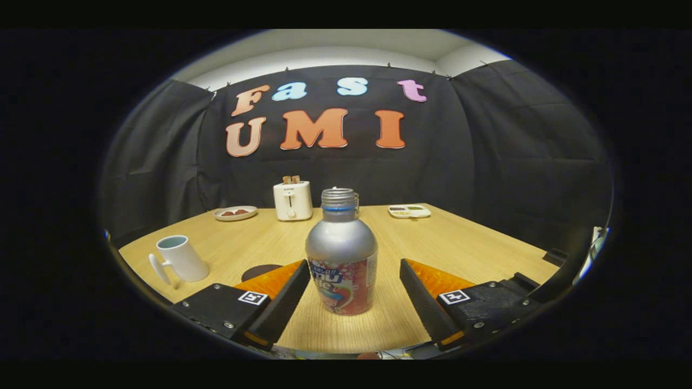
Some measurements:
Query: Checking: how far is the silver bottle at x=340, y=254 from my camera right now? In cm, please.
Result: 14.4
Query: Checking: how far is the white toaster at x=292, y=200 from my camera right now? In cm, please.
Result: 67.5
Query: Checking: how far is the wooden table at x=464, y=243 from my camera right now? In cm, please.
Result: 34.6
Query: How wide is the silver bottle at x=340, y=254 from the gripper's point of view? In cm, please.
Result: 6.8
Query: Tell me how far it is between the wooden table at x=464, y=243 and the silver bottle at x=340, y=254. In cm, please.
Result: 35.9
